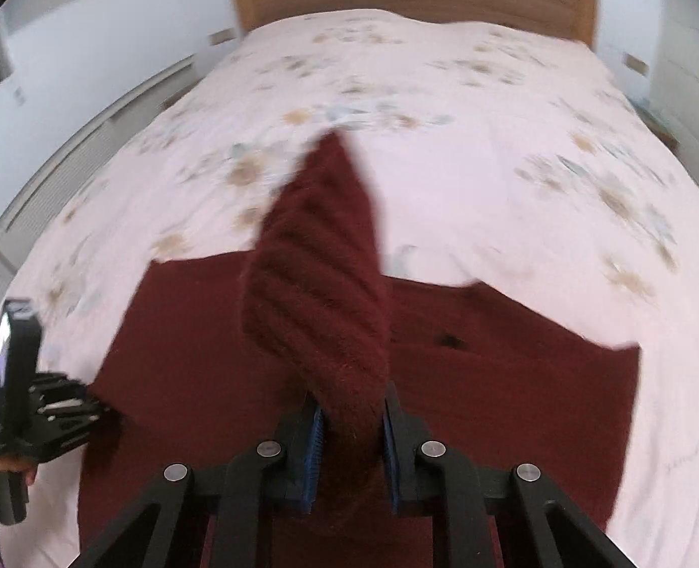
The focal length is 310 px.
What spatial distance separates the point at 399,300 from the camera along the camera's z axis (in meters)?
0.260

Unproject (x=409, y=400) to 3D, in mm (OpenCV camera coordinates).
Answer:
(42, 81, 202)

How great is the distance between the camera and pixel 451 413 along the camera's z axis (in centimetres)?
19.2

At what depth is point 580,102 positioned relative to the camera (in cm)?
56.6

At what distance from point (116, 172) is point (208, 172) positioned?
0.362 m

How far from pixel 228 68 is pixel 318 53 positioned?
15.13 inches

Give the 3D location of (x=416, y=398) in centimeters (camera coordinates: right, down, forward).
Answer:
(4.7, 8.0, 20.3)

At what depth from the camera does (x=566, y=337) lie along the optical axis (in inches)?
8.40

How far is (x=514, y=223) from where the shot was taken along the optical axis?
31.1 centimetres

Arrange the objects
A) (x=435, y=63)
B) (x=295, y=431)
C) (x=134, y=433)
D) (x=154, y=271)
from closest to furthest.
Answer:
(x=295, y=431)
(x=134, y=433)
(x=154, y=271)
(x=435, y=63)

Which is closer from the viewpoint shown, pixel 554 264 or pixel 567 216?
pixel 554 264

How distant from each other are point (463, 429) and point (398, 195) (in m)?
0.266

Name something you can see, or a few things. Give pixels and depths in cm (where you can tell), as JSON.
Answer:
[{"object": "lifted sleeve", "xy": [320, 286]}, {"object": "sweater", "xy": [512, 392], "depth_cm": 18.9}]

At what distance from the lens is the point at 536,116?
0.489m

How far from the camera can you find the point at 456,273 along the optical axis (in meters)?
0.278

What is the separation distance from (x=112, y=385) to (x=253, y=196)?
28.8cm

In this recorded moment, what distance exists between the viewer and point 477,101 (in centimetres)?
53.0

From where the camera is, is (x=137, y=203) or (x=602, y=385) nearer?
(x=602, y=385)
